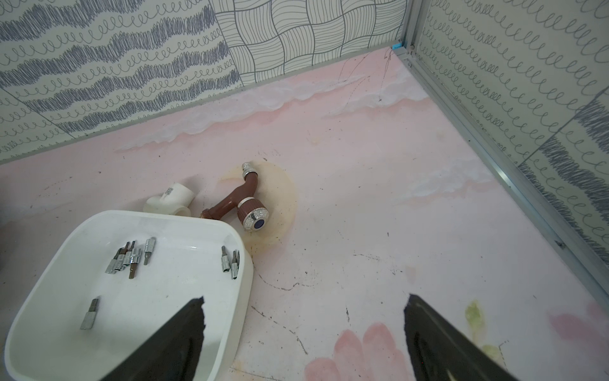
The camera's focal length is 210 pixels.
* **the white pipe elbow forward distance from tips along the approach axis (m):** 0.21
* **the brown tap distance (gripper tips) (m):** 0.22
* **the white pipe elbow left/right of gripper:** left
